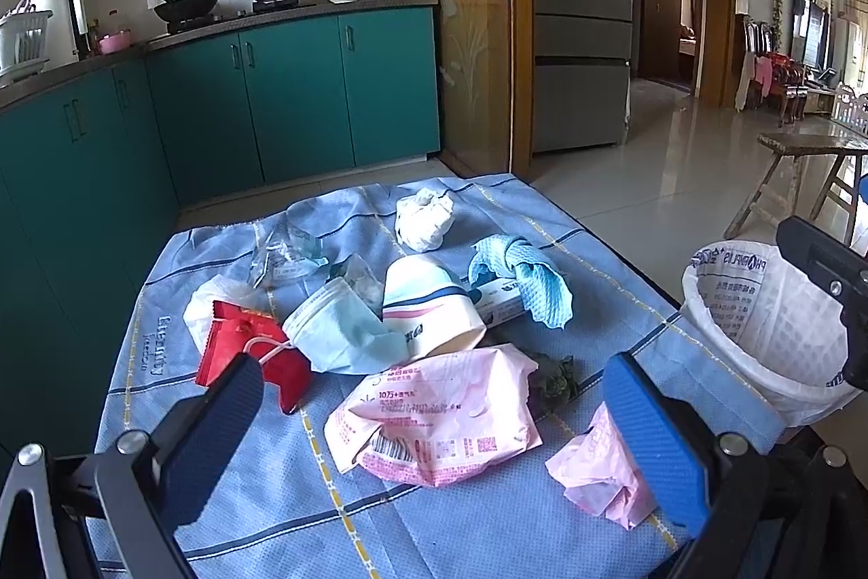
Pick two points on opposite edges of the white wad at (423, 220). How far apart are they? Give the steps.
Physical size ≈ 6.8 cm
Opposite edges: (395, 220), (454, 220)
Size in the image = 454 - 395 = 59 px
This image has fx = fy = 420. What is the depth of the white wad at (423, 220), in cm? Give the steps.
Distance from the camera = focal length * physical size / size in the image = 420 * 6.8 / 59 = 48.4 cm
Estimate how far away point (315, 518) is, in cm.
20.9
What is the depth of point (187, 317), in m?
0.299
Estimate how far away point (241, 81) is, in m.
1.519
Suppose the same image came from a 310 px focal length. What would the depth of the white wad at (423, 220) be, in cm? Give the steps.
Distance from the camera = focal length * physical size / size in the image = 310 * 6.8 / 59 = 35.7 cm
